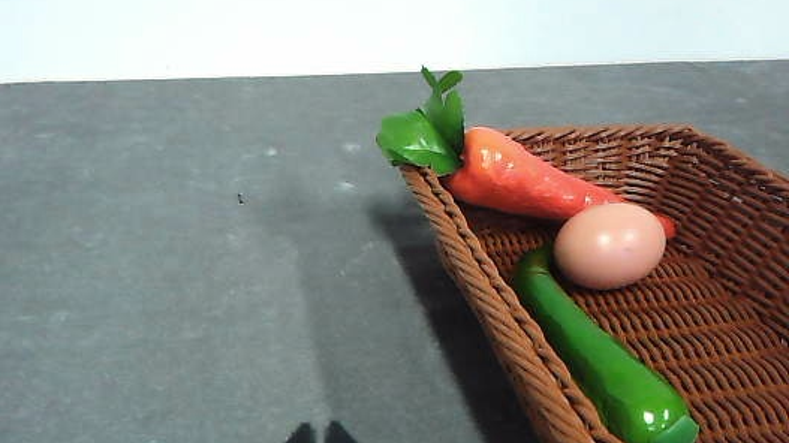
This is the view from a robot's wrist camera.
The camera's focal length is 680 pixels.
When handing tools across in bottom-to-top image order, which of the green pepper at (641, 407) or the pinkish egg-like ball passes over first?
Answer: the green pepper
With pixel columns counted from the left edge, is the pinkish egg-like ball's column minus the centre column positive or negative?
Answer: positive
